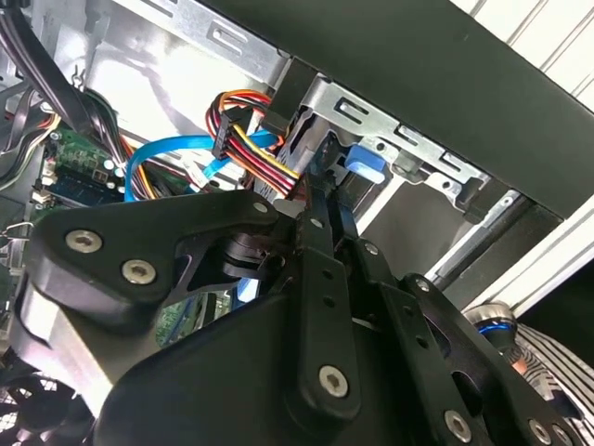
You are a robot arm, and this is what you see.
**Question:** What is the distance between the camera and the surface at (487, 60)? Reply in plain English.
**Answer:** It's about 116 mm away.

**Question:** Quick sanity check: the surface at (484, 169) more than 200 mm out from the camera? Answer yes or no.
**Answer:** No

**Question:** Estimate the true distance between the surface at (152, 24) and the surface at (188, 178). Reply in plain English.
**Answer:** ~111 mm

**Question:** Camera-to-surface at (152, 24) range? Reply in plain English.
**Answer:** It's roughly 258 mm from the lens.

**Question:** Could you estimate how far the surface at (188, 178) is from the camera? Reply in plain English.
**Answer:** About 279 mm from the camera.

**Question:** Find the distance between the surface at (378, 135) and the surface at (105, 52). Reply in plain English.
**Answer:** It's about 234 mm.

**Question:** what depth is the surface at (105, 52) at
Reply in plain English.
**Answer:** 267 mm.

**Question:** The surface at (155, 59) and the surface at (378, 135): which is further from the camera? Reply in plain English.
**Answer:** That would be the surface at (155, 59).

